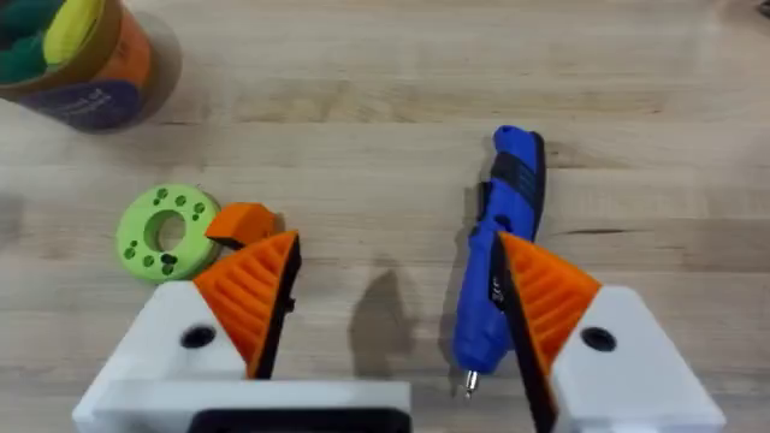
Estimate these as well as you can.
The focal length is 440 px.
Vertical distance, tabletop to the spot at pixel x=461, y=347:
38 millimeters
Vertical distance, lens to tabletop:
383 millimeters
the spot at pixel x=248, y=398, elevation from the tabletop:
300 millimeters
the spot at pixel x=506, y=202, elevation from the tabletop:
37 millimeters
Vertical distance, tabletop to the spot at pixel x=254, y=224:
54 millimeters
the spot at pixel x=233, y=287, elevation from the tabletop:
265 millimeters
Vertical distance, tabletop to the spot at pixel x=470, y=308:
39 millimeters
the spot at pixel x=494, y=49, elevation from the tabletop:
0 millimeters
